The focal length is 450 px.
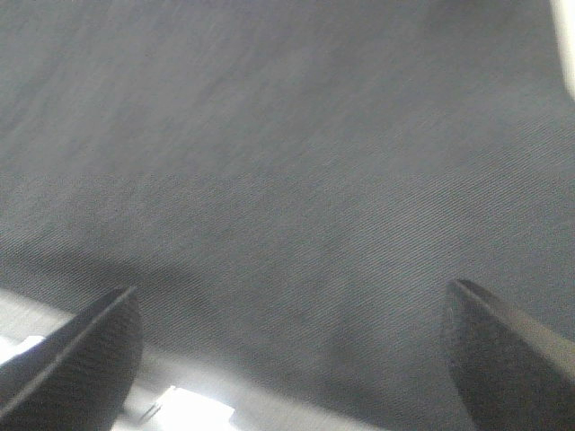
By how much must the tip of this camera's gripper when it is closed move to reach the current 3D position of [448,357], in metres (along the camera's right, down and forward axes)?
(0.041, 0.010, -0.003)

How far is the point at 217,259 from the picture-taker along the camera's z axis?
322mm

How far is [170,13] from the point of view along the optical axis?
385 millimetres

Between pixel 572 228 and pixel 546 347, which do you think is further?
pixel 572 228

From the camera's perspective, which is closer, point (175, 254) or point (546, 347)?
point (546, 347)

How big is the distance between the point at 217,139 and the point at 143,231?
0.292 feet

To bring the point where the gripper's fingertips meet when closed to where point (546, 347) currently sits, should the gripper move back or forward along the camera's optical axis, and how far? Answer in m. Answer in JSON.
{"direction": "back", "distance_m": 0.037}

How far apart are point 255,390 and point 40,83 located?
11.74 inches

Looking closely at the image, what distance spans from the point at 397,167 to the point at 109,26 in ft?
0.88

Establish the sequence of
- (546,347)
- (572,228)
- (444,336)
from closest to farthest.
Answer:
(546,347) → (444,336) → (572,228)

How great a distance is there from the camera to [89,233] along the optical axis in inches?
13.15

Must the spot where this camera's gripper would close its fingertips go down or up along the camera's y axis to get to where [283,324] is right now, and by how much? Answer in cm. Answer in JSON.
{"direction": "down", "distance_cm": 5.4}

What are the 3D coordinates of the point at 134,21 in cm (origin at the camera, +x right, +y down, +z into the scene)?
(-13.1, -15.2, 38.6)

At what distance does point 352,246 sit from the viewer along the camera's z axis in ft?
1.04

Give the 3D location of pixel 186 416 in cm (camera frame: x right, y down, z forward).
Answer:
(-6.8, 14.4, 30.3)

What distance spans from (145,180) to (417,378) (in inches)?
9.34

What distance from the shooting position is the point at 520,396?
8.6cm

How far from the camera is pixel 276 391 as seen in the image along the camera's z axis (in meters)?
0.30

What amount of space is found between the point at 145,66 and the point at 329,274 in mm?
225

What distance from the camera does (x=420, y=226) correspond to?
0.32 metres

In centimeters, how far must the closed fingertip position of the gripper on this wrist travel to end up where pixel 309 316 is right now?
19.3

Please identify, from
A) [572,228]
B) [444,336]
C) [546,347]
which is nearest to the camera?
[546,347]

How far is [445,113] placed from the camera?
1.120 ft

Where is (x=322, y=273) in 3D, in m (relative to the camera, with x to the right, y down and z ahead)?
(0.025, 0.051, 0.314)

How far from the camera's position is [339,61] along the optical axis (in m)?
0.36

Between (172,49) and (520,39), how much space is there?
277 millimetres
